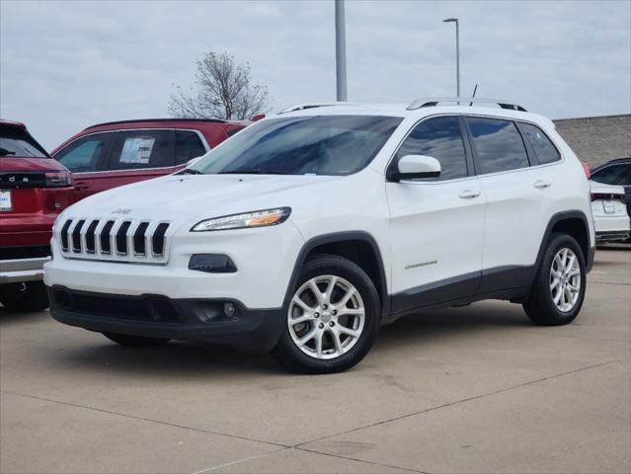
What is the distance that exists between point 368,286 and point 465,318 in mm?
2720

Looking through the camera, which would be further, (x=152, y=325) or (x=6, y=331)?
(x=6, y=331)

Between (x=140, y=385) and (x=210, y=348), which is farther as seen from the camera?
(x=210, y=348)

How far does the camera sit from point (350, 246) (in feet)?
23.2

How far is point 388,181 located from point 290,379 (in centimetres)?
152

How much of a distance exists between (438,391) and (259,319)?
1125 mm

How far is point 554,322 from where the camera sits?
8.74 metres

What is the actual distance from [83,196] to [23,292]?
1.92 metres

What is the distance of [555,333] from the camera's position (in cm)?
848

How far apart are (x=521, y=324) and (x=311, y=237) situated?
3034mm

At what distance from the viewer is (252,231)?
6379 mm

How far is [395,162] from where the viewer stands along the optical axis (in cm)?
733

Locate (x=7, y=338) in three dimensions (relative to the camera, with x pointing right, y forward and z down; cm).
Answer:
(-243, 856, 80)

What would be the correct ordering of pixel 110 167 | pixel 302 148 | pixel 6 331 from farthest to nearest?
pixel 110 167
pixel 6 331
pixel 302 148

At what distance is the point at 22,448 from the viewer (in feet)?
16.8

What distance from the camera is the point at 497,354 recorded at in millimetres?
7551

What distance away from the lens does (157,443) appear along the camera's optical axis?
16.8 feet

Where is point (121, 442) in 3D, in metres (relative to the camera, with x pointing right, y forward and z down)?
(-0.92, 5.16, 0.98)

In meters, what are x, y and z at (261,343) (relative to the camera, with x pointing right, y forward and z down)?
(-0.32, 6.45, 0.63)

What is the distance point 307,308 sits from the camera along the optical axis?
666 centimetres

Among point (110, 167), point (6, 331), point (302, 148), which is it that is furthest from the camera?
point (110, 167)

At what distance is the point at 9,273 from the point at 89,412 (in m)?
3.10

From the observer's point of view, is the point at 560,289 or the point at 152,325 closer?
the point at 152,325
